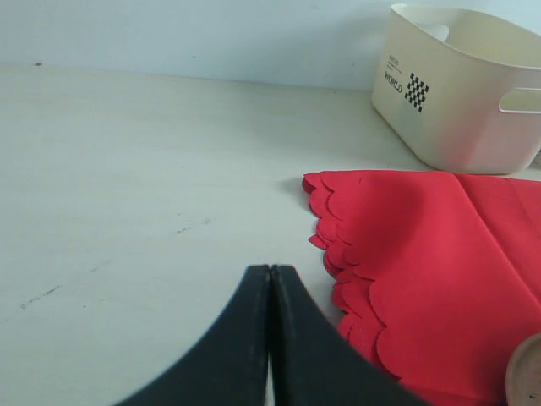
Operator: How far is the table at (128, 169) from where the picture was taken? Reply in plain English.
Robot: The scene depth at the table at (128, 169) is 17.3 inches.
Operator: What depth does the camera see the spot at (298, 301) at? Reply in plain English.
Robot: By my estimate, the spot at (298, 301) is 3.7 inches from the camera.
Operator: Please compare the spot at (380, 178) and the spot at (173, 101) and say which is nearer to the camera. Reply in plain English.
Robot: From the camera's viewpoint, the closer of the spot at (380, 178) and the spot at (173, 101) is the spot at (380, 178).
Operator: Estimate the camera's range to the spot at (472, 380). Reply in plain English.
Robot: The camera is separated from the spot at (472, 380) by 11.0 inches.
Operator: The spot at (25, 172) and the spot at (454, 274): which of them is farther from the lens? Reply in plain English.
Robot: Looking at the spot at (25, 172) and the spot at (454, 274), the one further back is the spot at (25, 172).
Operator: From the camera, how far is the spot at (275, 271)? Reply in plain English.
Robot: Relative to the camera, the spot at (275, 271) sits at a depth of 4.4 inches.
Operator: Straight-line distance, the spot at (25, 172) to the table at (128, 169)? Reply in plain English.
Robot: The 3D distance between the spot at (25, 172) and the table at (128, 169) comes to 3.8 inches.
